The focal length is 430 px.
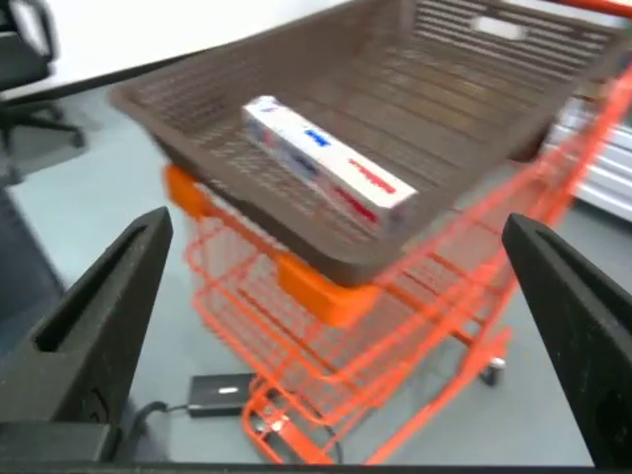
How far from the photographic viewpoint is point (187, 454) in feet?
3.07

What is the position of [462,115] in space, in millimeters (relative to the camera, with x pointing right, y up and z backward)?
(178, 148, -523)

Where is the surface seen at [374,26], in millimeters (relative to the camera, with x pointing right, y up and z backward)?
(87, 309, -634)

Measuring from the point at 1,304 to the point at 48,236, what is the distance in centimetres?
106.9

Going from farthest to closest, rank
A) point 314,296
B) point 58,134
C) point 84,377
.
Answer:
point 58,134, point 314,296, point 84,377

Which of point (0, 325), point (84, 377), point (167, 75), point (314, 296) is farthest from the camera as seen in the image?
point (0, 325)

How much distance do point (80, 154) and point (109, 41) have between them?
2.716 ft

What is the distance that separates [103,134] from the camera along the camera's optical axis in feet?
6.23

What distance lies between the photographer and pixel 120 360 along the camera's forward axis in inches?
3.50

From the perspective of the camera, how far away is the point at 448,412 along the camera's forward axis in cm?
95.9

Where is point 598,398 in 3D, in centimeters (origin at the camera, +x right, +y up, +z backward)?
(5.5, -3.2, -8.5)

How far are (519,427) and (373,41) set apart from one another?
0.85m

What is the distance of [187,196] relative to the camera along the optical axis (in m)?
0.45

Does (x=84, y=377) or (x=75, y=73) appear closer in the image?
(x=84, y=377)

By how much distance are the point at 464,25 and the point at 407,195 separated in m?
0.40

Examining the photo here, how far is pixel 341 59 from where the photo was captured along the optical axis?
61.4 cm

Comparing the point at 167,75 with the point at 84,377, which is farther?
the point at 167,75

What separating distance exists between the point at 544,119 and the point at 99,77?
2501mm

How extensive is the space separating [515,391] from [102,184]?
1591 millimetres

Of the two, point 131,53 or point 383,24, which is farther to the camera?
point 131,53

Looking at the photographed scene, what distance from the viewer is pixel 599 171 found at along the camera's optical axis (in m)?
1.33

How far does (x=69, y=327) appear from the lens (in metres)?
0.08

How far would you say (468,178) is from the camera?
1.080 ft
